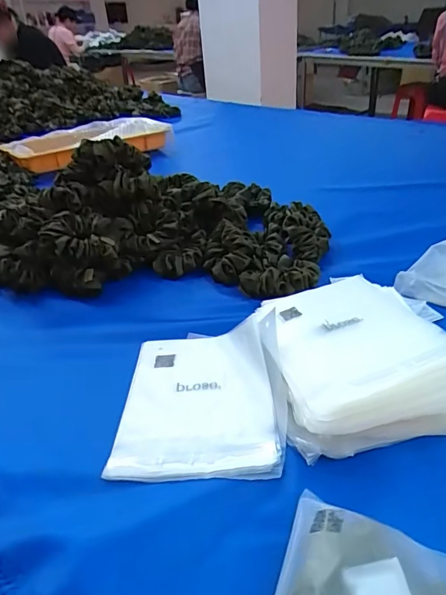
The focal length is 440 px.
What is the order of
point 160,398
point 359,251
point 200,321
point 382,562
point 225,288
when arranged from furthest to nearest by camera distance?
point 359,251, point 225,288, point 200,321, point 160,398, point 382,562

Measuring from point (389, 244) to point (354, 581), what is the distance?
1.839 ft

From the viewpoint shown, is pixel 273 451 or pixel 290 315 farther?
pixel 290 315

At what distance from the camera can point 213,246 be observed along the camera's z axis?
2.101 feet

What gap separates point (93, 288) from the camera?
61.0 centimetres

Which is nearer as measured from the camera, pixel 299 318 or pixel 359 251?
pixel 299 318

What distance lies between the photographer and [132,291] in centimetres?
62.2

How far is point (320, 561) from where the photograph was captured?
250 mm

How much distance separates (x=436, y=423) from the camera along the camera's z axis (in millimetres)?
357

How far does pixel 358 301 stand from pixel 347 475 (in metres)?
0.210

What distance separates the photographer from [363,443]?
356 millimetres

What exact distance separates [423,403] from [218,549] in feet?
0.640

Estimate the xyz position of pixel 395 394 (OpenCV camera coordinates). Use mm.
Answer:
(143, 80, 357)

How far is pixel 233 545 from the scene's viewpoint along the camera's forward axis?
0.304m

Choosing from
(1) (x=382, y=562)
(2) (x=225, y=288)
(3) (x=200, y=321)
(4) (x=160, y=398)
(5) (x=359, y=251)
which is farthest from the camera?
(5) (x=359, y=251)

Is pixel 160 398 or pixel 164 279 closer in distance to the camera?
pixel 160 398

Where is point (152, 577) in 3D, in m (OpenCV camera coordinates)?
(-0.046, 0.185, 0.293)

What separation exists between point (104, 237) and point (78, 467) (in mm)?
333

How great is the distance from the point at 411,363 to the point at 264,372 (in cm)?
13.7

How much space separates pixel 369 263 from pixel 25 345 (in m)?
0.482

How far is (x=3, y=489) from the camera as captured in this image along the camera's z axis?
14.27 inches

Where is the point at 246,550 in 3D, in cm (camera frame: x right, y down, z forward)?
(1.6, 17.4, 30.1)

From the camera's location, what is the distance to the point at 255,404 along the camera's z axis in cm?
40.7
